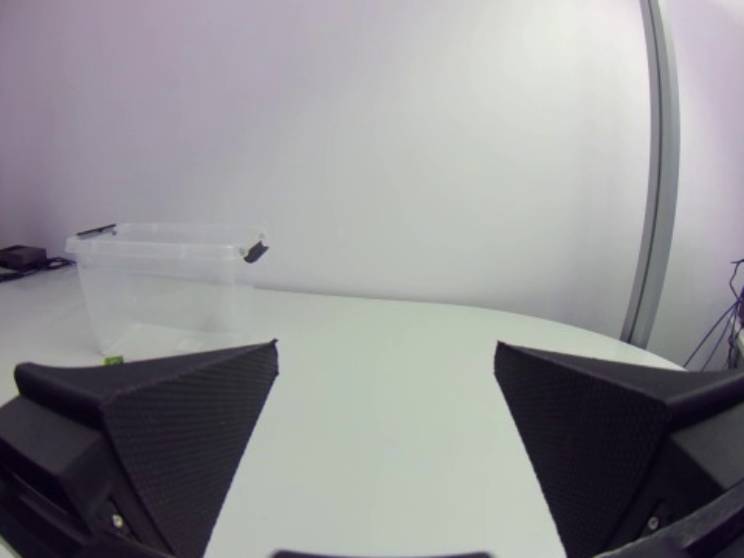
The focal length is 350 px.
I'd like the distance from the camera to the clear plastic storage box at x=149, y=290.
35.9 centimetres
